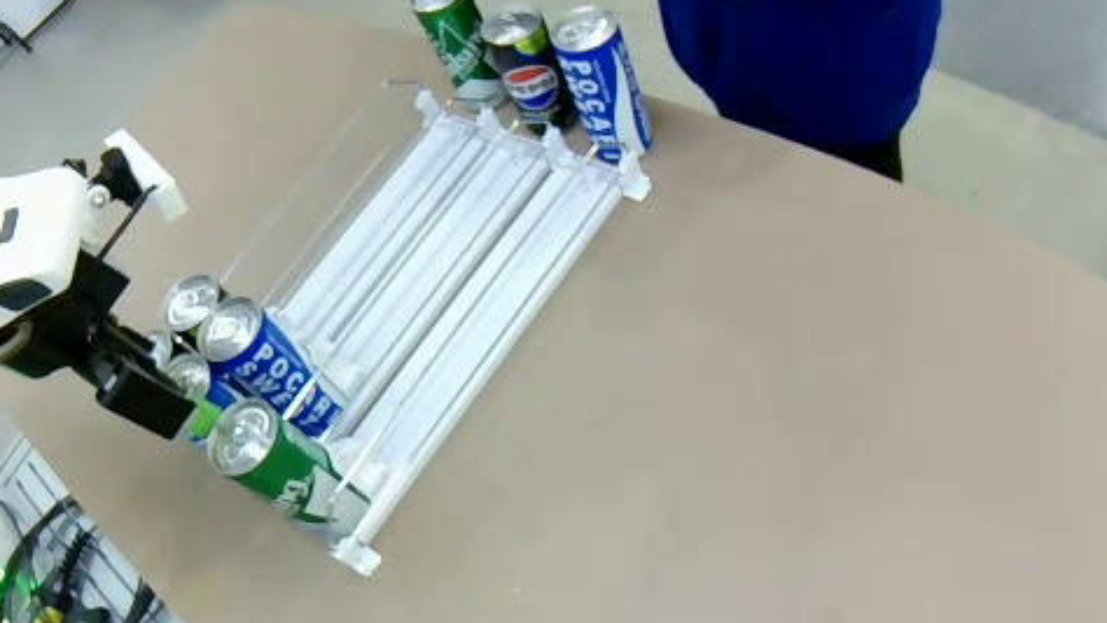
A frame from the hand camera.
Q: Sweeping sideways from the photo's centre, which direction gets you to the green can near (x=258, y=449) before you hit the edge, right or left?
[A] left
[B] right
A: A
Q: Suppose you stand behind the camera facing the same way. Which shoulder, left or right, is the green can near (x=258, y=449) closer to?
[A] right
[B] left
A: B
